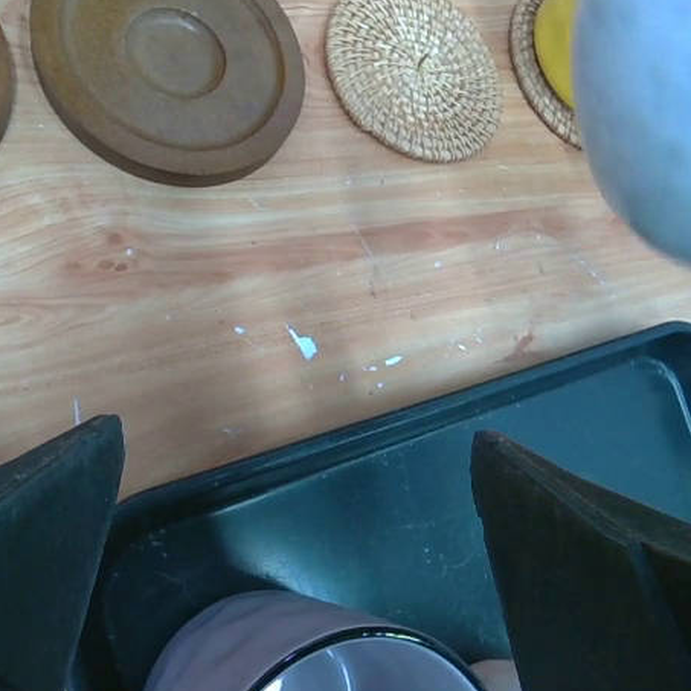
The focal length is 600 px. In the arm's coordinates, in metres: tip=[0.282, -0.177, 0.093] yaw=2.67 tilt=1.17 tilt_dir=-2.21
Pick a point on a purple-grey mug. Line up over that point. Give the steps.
Purple-grey mug: pixel (269, 656)
Going straight down, the gripper lands at: (233, 458)
Offset right in the image ~ -0.003 m
Offset up in the image ~ -0.051 m
Image right, in the arm's axes = (cos(yaw), sin(yaw)) = (cos(2.67), sin(2.67)) = (-0.891, 0.454)
Image up, in the arm's axes = (-sin(yaw), cos(yaw)) = (-0.454, -0.891)
Move = offset right * image right + offset up * image up = -0.003 * (-0.891, 0.454) + (-0.051) * (-0.454, -0.891) = (0.026, 0.044) m
New position = tip + move = (0.282, -0.177) + (0.026, 0.044) = (0.308, -0.133) m
Distance to move = sqrt(0.026**2 + 0.044**2) = 0.051 m
Lined up to begin with (within 0.02 m)? 0.051 >= 0.02, so no
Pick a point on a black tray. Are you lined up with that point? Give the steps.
Black tray: pixel (347, 510)
Going straight down, the gripper lands at: (233, 458)
Offset right in the image ~ 0.054 m
Offset up in the image ~ -0.015 m
Image right, in the arm's axes = (cos(yaw), sin(yaw)) = (cos(2.67), sin(2.67)) = (-0.891, 0.454)
Image up, in the arm's axes = (-sin(yaw), cos(yaw)) = (-0.454, -0.891)
Move = offset right * image right + offset up * image up = 0.054 * (-0.891, 0.454) + (-0.015) * (-0.454, -0.891) = (-0.041, 0.038) m
New position = tip + move = (0.282, -0.177) + (-0.041, 0.038) = (0.241, -0.139) m
Distance to move = sqrt((-0.041)**2 + 0.038**2) = 0.056 m
Lined up (within 0.02 m)? 0.056 >= 0.02, so no
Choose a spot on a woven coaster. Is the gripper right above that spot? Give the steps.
Woven coaster: pixel (412, 67)
Going straight down, the gripper lands at: (233, 458)
Offset right in the image ~ 0.081 m
Offset up in the image ~ 0.194 m
Image right, in the arm's axes = (cos(yaw), sin(yaw)) = (cos(2.67), sin(2.67)) = (-0.891, 0.454)
Image up, in the arm's axes = (-sin(yaw), cos(yaw)) = (-0.454, -0.891)
Move = offset right * image right + offset up * image up = 0.081 * (-0.891, 0.454) + 0.194 * (-0.454, -0.891) = (-0.160, -0.136) m
New position = tip + move = (0.282, -0.177) + (-0.160, -0.136) = (0.122, -0.313) m
Distance to move = sqrt((-0.160)**2 + (-0.136)**2) = 0.210 m
Lined up (within 0.02 m)? 0.210 >= 0.02, so no
